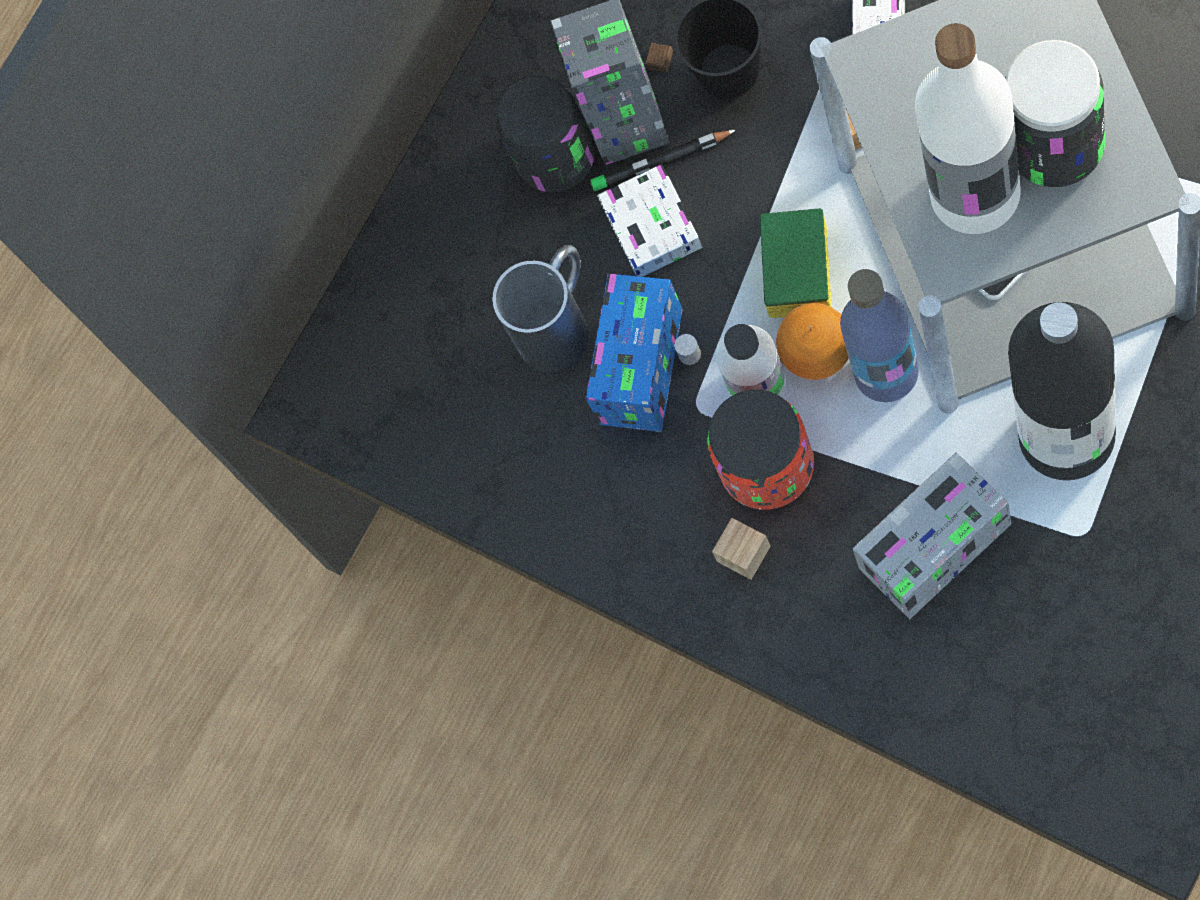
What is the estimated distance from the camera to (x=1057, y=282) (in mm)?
2754

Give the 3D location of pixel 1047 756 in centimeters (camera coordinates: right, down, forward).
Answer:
(39.5, 27.1, 263.5)

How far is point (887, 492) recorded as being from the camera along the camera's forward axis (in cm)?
273.1

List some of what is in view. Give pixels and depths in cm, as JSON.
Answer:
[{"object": "box", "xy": [634, 352], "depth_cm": 272.6}, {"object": "marker", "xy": [658, 160], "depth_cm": 285.5}]

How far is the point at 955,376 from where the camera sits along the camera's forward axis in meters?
2.74

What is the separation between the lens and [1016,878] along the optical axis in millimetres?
3228

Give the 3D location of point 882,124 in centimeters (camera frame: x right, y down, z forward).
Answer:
(24.2, -27.9, 255.2)

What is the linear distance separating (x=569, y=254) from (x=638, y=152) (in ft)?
0.54

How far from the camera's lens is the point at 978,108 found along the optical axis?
2306mm

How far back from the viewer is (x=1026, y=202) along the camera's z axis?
2509mm

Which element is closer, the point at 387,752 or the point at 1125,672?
the point at 1125,672

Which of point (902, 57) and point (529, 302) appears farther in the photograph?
point (529, 302)

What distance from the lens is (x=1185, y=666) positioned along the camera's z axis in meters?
2.64

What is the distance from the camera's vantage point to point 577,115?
2792 millimetres

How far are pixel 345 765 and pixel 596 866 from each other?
315mm

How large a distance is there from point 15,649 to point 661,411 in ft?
3.54

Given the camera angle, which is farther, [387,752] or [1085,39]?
[387,752]

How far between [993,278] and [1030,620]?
0.35m
